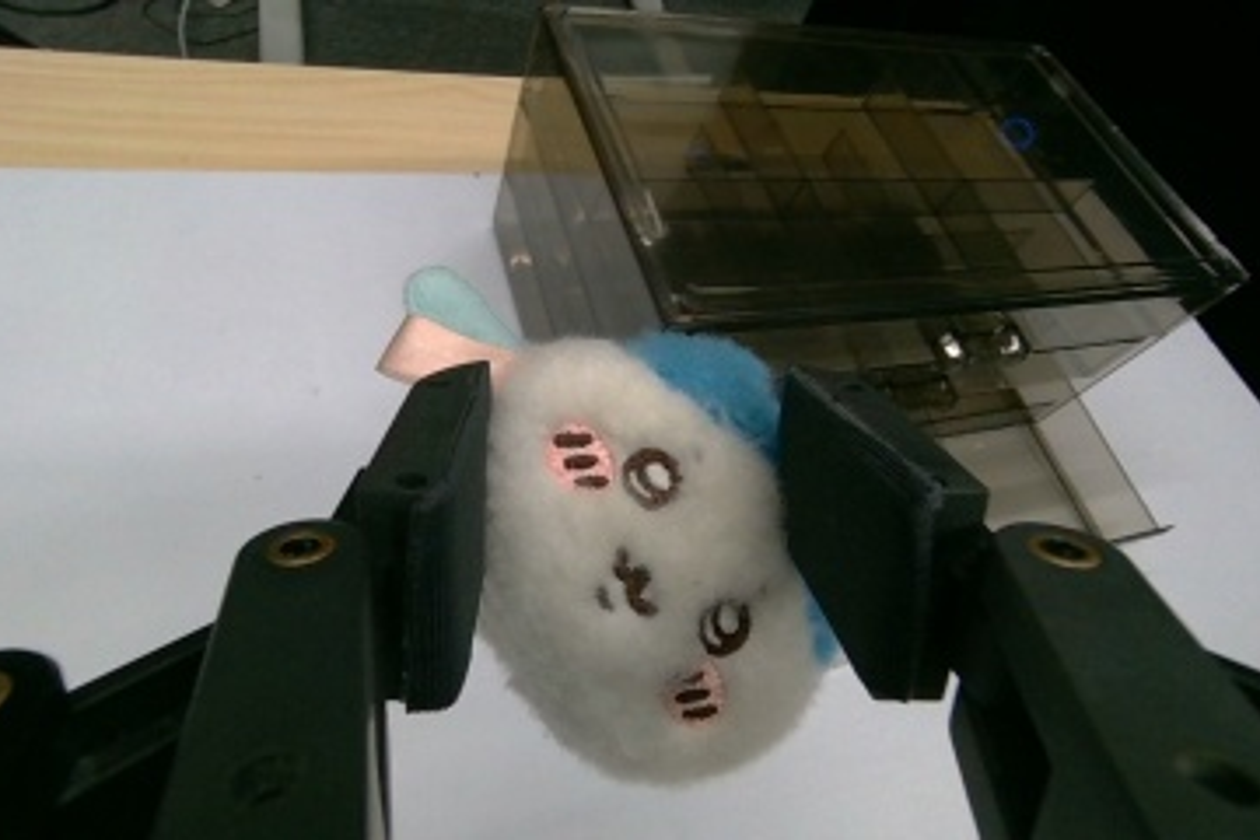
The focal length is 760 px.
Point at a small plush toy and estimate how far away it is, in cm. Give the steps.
Location: (652, 628)
Endpoints: (566, 342), (724, 772)
Apparent size = sqrt((724 - 566)**2 + (772 - 342)**2) = 458 px
True size ~ 5.4 cm
Depth = focal length * true size / apparent size = 760 * 5.4 / 458 = 9.0 cm
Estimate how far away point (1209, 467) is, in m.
0.376
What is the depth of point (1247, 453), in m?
0.389
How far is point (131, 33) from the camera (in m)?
1.296
